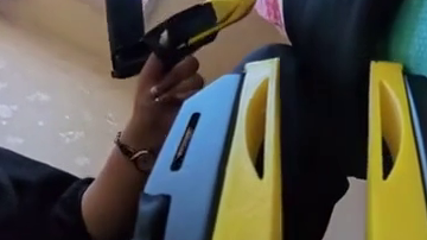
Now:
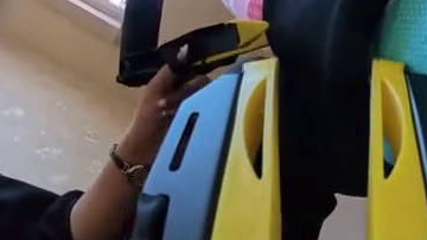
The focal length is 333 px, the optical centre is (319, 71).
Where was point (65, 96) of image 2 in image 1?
[88, 82]
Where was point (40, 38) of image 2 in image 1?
[63, 25]
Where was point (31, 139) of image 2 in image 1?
[55, 124]
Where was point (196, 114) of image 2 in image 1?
moved
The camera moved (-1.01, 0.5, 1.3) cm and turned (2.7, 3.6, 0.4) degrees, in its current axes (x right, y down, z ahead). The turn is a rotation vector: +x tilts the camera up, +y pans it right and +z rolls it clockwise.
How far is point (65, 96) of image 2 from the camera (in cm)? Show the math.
Match in image 1: (88, 82)
Lens distortion: too large to triangulate
Depth by eye ≈ 124.2 cm
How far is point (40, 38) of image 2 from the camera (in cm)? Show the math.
Match in image 1: (63, 25)
Lens distortion: too large to triangulate
Depth by eye ≈ 134.5 cm
